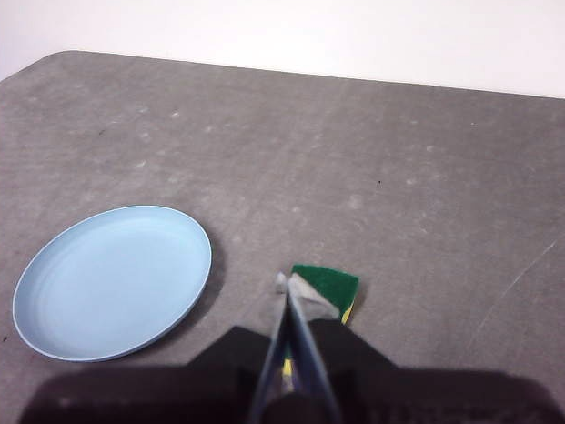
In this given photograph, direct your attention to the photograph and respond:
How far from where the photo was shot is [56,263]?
18.10 inches

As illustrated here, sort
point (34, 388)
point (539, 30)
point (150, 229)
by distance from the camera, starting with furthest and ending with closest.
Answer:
1. point (539, 30)
2. point (150, 229)
3. point (34, 388)

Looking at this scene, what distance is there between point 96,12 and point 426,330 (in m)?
0.904

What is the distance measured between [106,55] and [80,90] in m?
0.174

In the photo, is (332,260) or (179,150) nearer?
(332,260)

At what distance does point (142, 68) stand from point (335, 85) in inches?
16.27

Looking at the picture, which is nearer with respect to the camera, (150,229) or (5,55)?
(150,229)

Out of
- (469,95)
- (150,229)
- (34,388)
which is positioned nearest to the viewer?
(34,388)

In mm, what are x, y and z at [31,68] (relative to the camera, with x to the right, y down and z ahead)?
(-550, -314, 907)

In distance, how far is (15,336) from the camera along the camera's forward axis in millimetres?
416

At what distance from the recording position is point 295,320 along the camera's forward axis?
106 millimetres

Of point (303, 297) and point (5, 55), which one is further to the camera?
point (5, 55)

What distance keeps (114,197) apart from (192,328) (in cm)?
24.9

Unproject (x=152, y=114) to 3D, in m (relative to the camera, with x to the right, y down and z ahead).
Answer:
(-0.228, -0.172, 0.725)

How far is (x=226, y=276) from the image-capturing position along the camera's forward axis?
0.453 meters

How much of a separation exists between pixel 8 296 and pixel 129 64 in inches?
23.68

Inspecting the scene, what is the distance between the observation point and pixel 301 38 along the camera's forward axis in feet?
2.518

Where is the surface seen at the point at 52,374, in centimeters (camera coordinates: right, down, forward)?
(-21.2, 15.0, 38.3)

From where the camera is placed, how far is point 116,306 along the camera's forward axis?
423 mm

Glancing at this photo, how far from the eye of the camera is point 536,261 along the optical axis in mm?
436

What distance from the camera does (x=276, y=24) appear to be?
2.517ft

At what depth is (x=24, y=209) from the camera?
55.7 cm

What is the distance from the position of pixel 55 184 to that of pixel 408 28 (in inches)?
24.01
